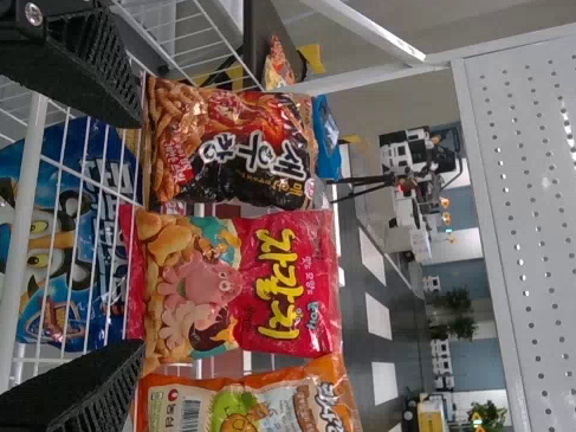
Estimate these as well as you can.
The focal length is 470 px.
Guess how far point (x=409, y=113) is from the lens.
Looks like 94.8in.
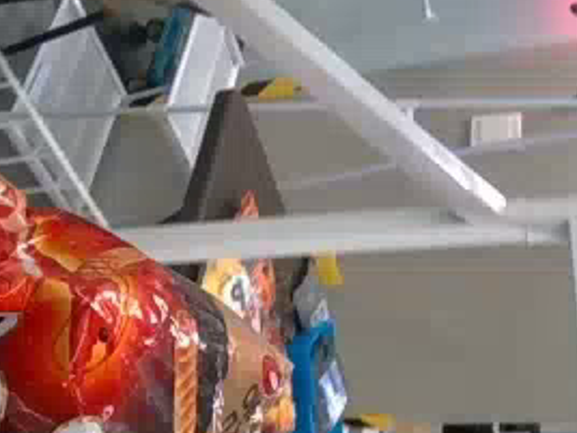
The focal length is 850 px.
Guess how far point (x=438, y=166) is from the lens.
Looks like 15.5in.
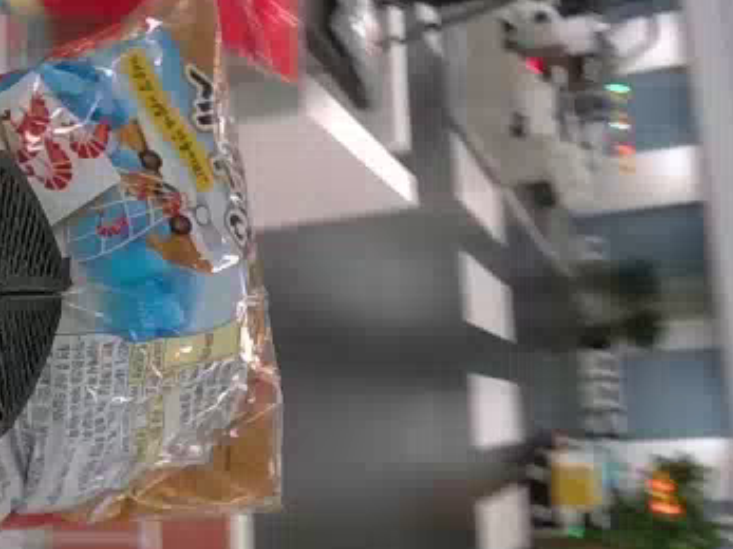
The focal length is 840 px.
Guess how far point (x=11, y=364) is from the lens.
Looks like 6.0in.
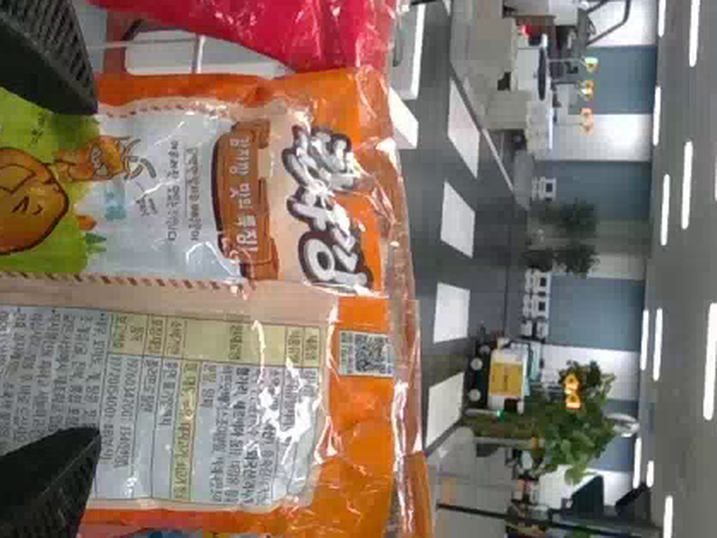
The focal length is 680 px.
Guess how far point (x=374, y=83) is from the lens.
Looks like 10.1in.
